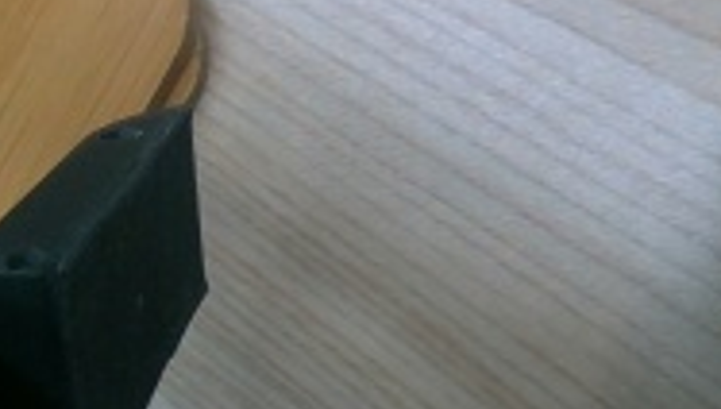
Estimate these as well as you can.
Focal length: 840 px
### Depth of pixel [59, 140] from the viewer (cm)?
11.6 cm

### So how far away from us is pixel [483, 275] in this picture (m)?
0.110 m

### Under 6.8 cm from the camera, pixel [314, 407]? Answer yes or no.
no

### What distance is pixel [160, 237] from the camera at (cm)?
8.5 cm

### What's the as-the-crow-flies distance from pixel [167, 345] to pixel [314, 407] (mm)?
30 mm

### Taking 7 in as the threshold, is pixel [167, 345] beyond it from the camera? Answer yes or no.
no

